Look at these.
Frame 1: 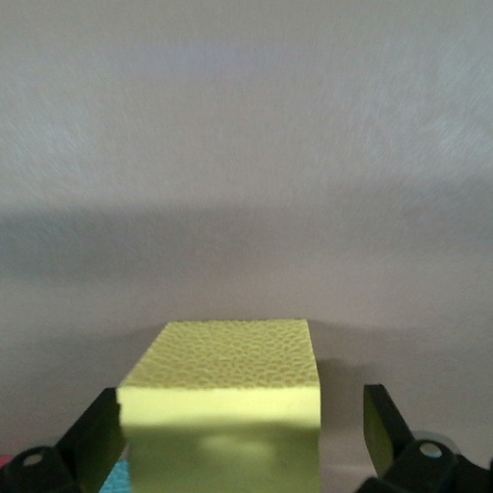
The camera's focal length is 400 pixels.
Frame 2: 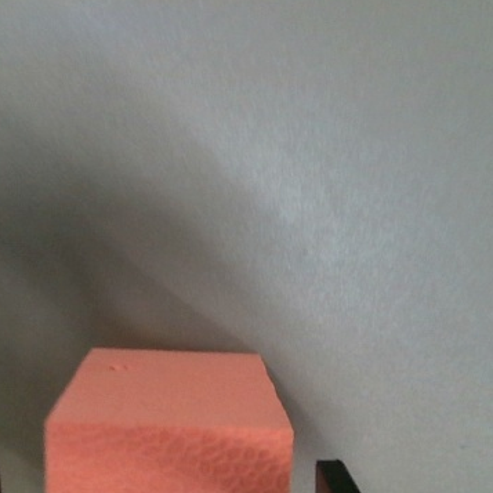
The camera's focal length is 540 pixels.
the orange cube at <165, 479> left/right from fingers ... right 0.004 m
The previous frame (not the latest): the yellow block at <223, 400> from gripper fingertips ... 0.055 m
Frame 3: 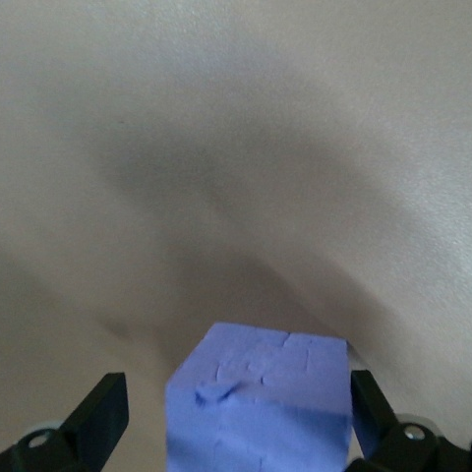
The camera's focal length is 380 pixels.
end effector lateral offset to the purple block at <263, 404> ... right 0.010 m
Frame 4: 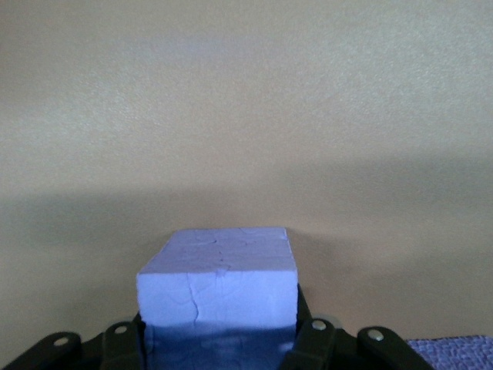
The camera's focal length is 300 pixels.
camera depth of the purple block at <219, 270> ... 0.113 m
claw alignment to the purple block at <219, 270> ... left 0.001 m / up 0.033 m
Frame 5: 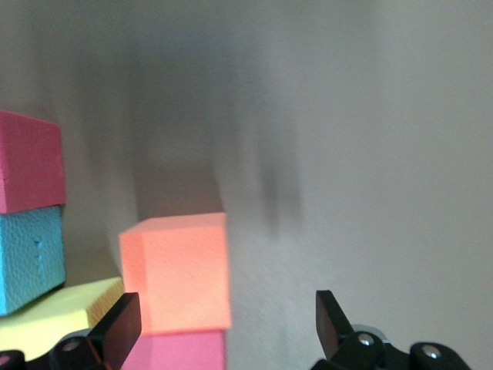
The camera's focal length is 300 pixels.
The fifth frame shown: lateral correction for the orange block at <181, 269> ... left
